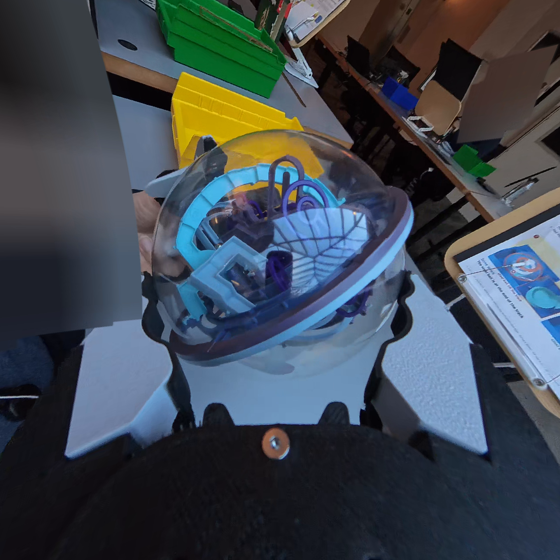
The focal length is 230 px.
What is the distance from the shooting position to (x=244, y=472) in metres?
0.046

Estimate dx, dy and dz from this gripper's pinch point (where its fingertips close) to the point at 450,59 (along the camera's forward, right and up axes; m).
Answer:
(1.341, 1.088, 1.390)

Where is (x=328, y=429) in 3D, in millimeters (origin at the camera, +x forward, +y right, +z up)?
(52, 11, -33)

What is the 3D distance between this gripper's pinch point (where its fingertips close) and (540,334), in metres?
0.494

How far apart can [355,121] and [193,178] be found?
3.066 meters

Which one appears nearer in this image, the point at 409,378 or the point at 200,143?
the point at 409,378

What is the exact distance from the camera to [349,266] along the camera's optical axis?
9.3cm

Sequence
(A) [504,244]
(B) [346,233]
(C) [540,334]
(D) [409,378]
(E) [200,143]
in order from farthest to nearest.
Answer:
(A) [504,244] → (C) [540,334] → (E) [200,143] → (B) [346,233] → (D) [409,378]

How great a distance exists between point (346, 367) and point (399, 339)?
0.352 metres

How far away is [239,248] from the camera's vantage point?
0.104m

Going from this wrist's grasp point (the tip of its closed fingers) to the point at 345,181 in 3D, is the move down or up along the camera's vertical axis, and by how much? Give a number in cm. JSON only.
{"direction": "up", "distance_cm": 3.5}

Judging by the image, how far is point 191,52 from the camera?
1.839 feet

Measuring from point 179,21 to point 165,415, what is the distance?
30.22 inches

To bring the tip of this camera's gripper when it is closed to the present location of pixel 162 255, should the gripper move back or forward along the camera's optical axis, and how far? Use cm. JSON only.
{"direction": "back", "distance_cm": 3.5}

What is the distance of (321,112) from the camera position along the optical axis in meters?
0.877

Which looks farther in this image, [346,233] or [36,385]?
[36,385]

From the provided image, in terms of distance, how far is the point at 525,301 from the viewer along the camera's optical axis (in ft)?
1.313

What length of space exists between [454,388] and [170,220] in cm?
13.3

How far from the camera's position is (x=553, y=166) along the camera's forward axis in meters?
3.094

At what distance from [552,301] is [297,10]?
1.237m

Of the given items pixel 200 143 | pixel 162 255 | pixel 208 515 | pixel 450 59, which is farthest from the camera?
pixel 450 59

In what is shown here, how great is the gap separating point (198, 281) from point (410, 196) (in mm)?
2128

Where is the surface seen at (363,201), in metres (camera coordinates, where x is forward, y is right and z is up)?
(0.112, 0.040, 0.037)

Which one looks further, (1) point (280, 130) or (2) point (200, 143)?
(2) point (200, 143)

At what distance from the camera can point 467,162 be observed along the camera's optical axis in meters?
1.755

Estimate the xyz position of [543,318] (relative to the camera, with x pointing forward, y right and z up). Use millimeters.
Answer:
(384, 431, -63)

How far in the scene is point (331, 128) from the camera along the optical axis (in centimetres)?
83.0
